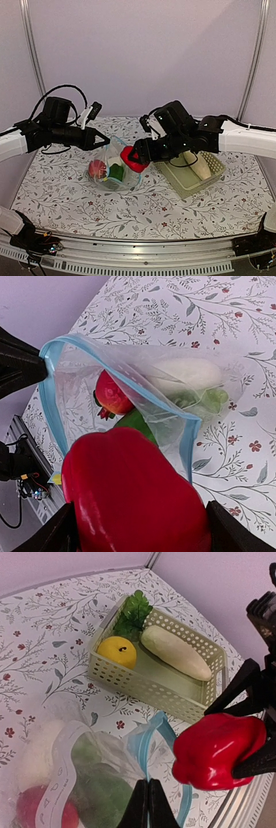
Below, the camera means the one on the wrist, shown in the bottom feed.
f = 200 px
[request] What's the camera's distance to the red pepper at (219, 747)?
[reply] 12.9cm
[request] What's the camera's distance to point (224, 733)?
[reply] 13.8cm
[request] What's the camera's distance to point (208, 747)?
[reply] 13.1cm
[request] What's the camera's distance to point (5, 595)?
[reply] 38.9cm
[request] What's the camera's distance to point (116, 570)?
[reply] 63.8cm
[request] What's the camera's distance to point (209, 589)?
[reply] 66.3cm
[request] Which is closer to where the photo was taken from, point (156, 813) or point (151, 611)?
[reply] Point (156, 813)
